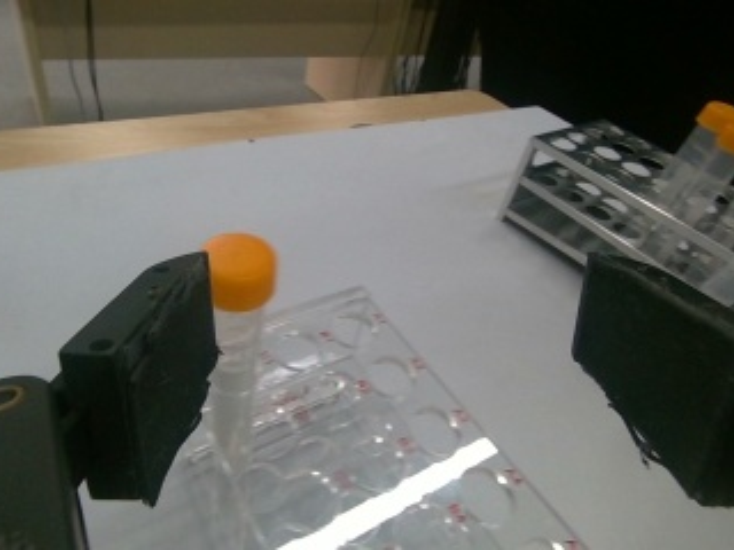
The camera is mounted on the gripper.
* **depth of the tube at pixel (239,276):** 12 cm.
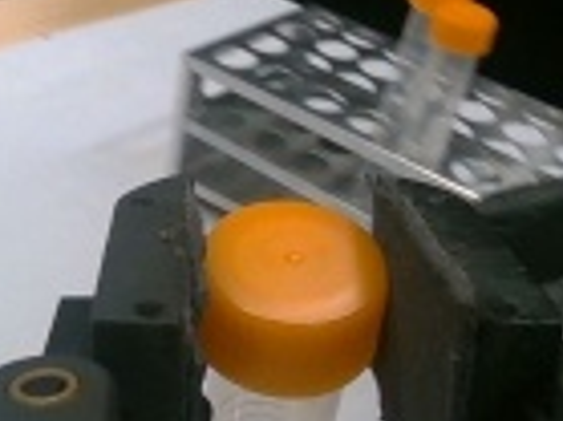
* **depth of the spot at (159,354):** 8 cm.
